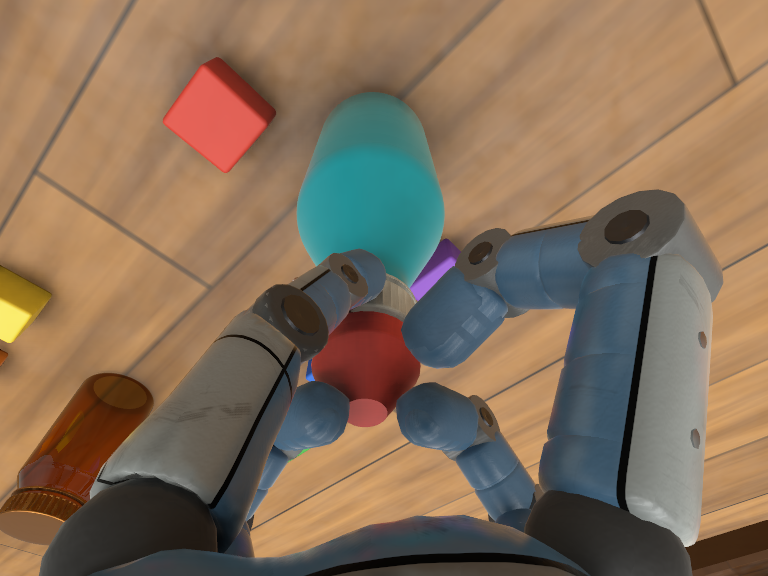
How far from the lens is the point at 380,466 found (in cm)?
51.6

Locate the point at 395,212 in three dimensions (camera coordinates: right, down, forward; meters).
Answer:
(0.004, -0.029, 0.162)

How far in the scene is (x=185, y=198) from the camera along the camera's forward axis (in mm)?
306

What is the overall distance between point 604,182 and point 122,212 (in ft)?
1.145

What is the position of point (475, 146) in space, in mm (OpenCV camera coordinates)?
(61, -95, 286)

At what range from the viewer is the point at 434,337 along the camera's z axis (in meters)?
0.084

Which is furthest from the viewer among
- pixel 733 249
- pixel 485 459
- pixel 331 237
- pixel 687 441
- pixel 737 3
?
pixel 733 249

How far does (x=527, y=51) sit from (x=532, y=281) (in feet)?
0.769

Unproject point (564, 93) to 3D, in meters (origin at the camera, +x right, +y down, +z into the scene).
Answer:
(0.113, -0.122, 0.266)

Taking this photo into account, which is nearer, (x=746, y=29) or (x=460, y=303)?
(x=460, y=303)

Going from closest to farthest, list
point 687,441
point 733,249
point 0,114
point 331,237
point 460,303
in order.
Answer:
point 687,441, point 460,303, point 331,237, point 0,114, point 733,249

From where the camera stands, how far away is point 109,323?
376mm

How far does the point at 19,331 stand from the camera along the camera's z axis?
0.342m

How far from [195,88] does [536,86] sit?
7.93 inches

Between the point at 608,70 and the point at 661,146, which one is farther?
the point at 661,146

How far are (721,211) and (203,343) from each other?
43.7cm

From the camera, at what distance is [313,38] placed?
9.74 inches

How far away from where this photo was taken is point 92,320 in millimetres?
373

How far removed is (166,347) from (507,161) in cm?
33.5

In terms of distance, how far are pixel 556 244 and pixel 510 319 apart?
32.1 centimetres

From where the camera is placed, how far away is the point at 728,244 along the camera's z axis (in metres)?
0.333

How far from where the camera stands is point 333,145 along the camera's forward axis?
19.2 centimetres

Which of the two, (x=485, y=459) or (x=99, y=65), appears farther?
(x=99, y=65)
